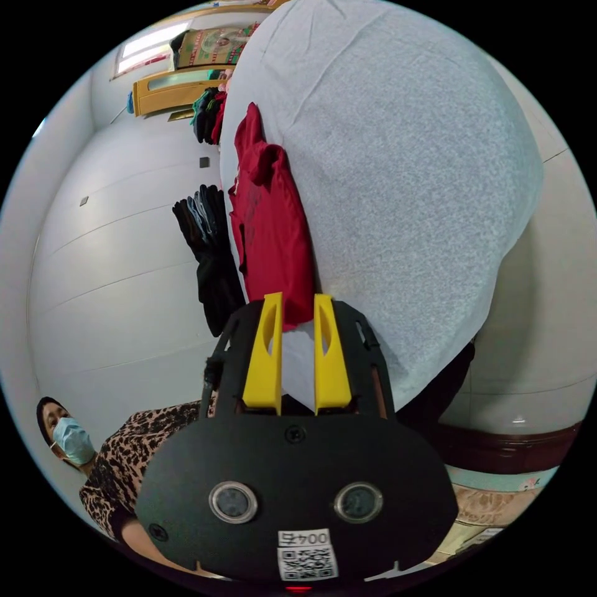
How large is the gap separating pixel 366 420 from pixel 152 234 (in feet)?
4.586

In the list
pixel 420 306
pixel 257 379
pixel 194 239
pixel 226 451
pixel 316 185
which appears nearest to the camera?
pixel 226 451

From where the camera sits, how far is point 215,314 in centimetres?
78.3

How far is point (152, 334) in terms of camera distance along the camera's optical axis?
2.783 feet

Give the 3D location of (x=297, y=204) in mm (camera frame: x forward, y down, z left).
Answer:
(171, -106, 3)

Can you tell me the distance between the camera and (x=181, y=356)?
89.6cm

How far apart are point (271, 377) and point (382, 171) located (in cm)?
13.4

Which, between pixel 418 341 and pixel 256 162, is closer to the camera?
pixel 418 341

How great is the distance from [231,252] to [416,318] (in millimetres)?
861

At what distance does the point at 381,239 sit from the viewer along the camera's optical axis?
10.5 centimetres

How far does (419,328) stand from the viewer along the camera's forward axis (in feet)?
0.314

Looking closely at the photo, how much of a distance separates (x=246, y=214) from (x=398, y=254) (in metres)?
0.363

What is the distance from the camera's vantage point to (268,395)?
62mm

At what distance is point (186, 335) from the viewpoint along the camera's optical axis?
932 millimetres

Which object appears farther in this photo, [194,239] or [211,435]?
[194,239]

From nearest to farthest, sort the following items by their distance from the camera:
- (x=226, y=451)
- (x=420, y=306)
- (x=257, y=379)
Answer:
(x=226, y=451)
(x=257, y=379)
(x=420, y=306)

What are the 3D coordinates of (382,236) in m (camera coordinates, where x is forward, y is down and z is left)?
(0.104, -0.045, -0.055)

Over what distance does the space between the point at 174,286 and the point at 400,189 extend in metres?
1.213

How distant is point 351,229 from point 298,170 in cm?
10.2

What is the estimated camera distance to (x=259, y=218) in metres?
0.284

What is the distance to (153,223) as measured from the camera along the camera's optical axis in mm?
866

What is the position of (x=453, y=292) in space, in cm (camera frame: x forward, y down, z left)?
(7.2, -0.6, -8.1)

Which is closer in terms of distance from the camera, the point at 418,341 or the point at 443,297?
the point at 443,297
